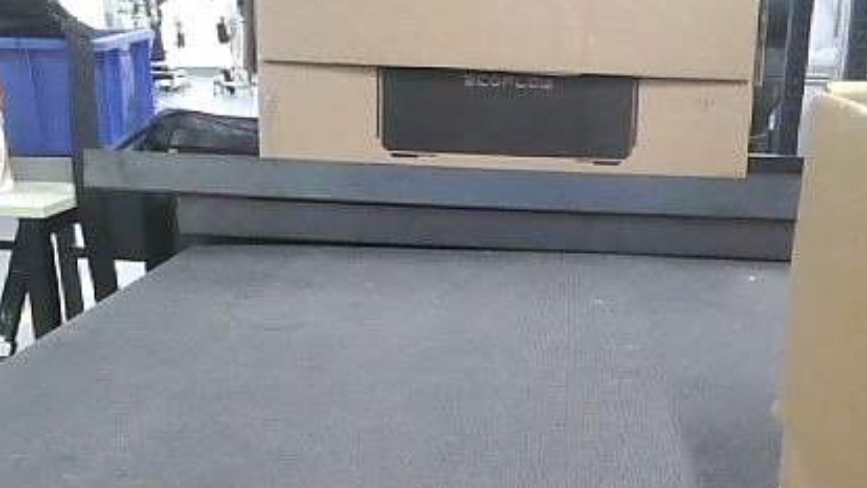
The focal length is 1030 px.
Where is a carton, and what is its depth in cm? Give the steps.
Location: (566, 51)
Endpoints: (260, 53), (759, 53)
Apparent size = 759 - 260 = 499 px
Real size ≈ 50.7 cm
Depth = focal length · real size / apparent size = 1030 · 50.7 / 499 = 104.7 cm
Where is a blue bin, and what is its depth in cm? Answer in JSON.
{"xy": [32, 68], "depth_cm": 118.8}
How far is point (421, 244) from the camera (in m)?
1.077
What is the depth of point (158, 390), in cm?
65.6
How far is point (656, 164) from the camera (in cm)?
108.3
